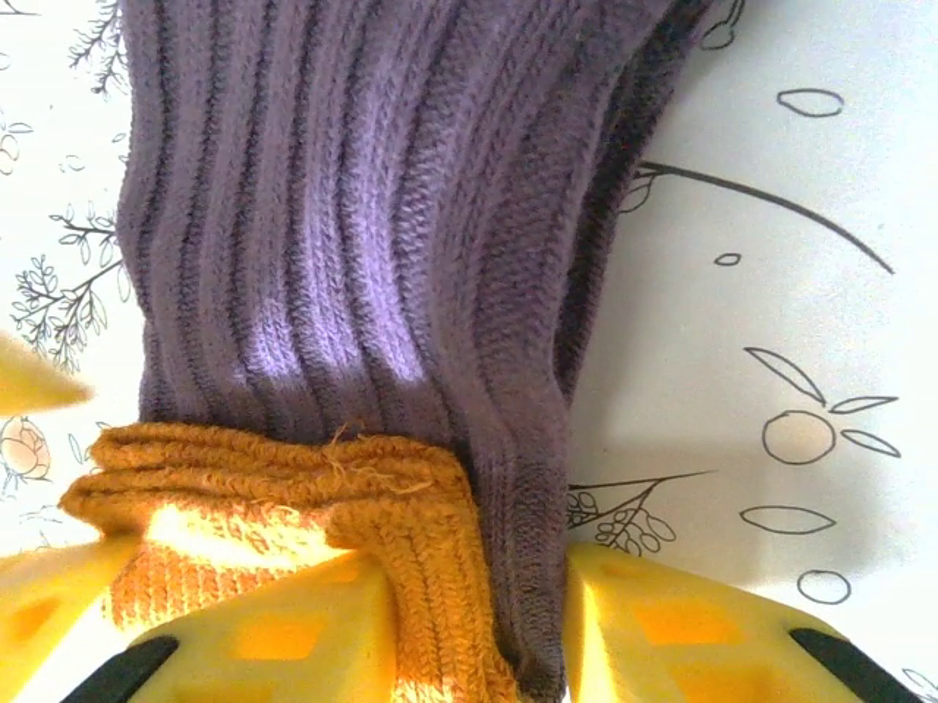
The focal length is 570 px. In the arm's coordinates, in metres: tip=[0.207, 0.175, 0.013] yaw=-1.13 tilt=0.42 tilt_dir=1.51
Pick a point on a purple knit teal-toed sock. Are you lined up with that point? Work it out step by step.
Purple knit teal-toed sock: pixel (373, 186)
Going straight down, the gripper lands at: (480, 568)
Gap right in the picture ≈ -0.008 m
Gap up in the picture ≈ 0.060 m
Picture right, in the arm's axes = (cos(yaw), sin(yaw)) = (cos(-1.13), sin(-1.13)) = (0.427, -0.904)
Picture up, in the arm's axes = (-sin(yaw), cos(yaw)) = (0.904, 0.427)
Move = gap right × picture right + gap up × picture up = -0.008 × (0.427, -0.904) + 0.060 × (0.904, 0.427) = (0.051, 0.033) m
Target = tip + move = (0.207, 0.175) + (0.051, 0.033) = (0.258, 0.208) m
Length of the move = √(0.051² + 0.033²) = 0.061 m
Lined up (within 0.02 m)? 0.061 ≥ 0.02, so no
